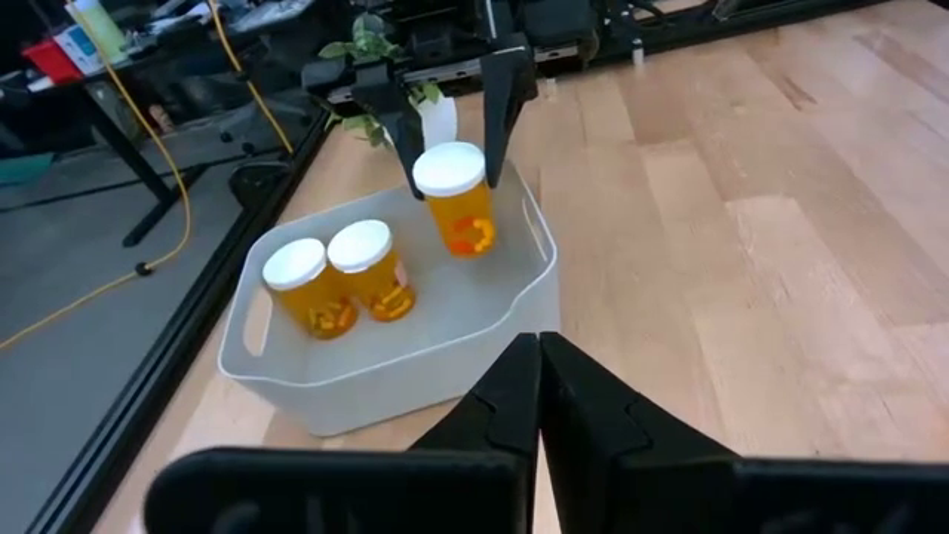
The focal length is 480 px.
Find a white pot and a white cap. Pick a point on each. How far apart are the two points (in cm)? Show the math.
White pot: pixel (439, 111), depth ≈ 49.0 cm
White cap: pixel (450, 165), depth ≈ 30.1 cm
Difference across the image ≈ 9.9 cm
Depth difference = 49.0 - 30.1 = 18.9 cm
Straight-line distance = sqrt(difference across the image^2 + depth difference^2) = sqrt(9.9^2 + 18.9^2) = 21.3 cm
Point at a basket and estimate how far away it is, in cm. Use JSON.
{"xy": [350, 380], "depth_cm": 25.9}
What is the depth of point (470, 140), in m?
0.54
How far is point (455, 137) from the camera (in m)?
0.54
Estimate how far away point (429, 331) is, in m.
0.34
